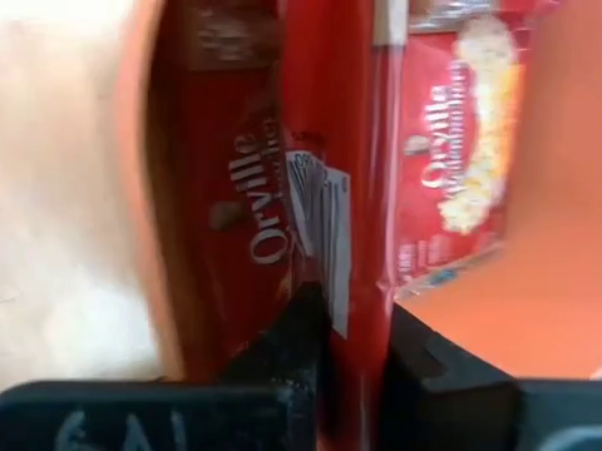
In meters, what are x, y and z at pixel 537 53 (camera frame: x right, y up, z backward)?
(0.134, 0.098, -0.234)

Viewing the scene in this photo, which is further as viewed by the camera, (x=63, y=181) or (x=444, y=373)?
(x=63, y=181)

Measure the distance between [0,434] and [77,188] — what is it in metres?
0.13

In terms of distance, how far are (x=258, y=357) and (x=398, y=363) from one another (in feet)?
0.07

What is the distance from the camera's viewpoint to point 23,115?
136mm

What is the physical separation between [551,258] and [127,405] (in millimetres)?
269

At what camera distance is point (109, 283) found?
17.0 centimetres

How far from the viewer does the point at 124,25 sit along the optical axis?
0.477 feet

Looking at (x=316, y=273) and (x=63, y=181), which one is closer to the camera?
(x=316, y=273)

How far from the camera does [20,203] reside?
0.14 metres

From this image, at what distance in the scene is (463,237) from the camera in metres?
0.24

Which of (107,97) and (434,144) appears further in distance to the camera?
(434,144)

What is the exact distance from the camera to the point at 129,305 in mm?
178

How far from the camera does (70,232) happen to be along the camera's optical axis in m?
0.16

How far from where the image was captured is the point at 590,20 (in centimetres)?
21.5

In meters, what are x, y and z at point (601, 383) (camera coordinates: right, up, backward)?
(0.027, -0.014, -0.036)

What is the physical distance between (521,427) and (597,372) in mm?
192
